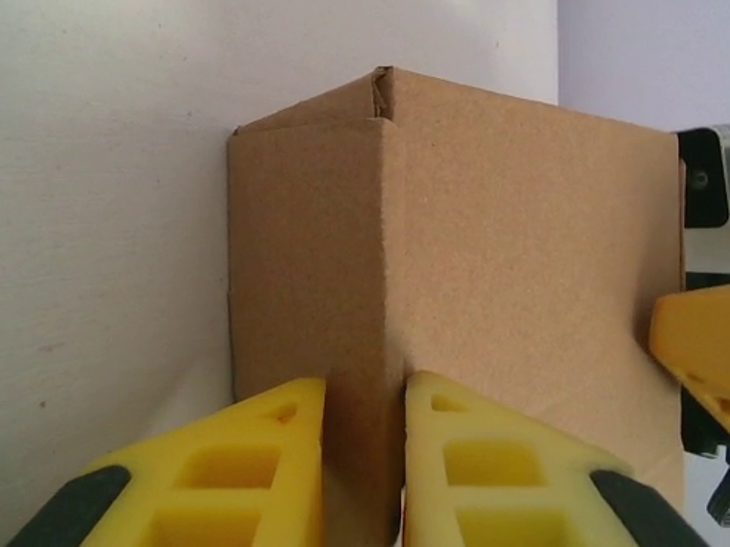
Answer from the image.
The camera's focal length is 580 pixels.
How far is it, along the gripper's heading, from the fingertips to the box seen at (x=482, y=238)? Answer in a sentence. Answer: Measured along the approach axis, the fingertips are short of the box seen at (x=482, y=238) by 2.4 cm.
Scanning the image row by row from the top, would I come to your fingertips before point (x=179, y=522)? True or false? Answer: True.
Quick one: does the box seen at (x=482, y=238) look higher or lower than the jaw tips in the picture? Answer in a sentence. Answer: In the picture, the box seen at (x=482, y=238) appears higher than the jaw tips.
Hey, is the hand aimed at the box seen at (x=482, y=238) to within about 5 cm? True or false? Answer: True.
